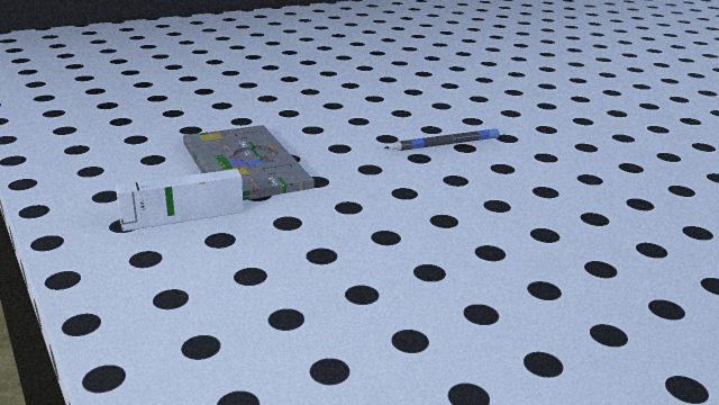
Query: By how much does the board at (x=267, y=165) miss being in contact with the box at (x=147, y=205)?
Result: 6 millimeters.
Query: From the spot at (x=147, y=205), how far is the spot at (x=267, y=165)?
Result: 127 millimeters.
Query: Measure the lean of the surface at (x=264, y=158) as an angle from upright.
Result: 83 degrees.
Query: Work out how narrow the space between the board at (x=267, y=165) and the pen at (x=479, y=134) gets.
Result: 92 millimeters.
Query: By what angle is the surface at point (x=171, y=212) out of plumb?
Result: 0 degrees.
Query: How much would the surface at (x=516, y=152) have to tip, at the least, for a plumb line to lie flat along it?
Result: 90 degrees.
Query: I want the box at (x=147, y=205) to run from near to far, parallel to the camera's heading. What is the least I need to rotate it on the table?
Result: 67 degrees.
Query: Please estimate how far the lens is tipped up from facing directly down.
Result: 63 degrees.
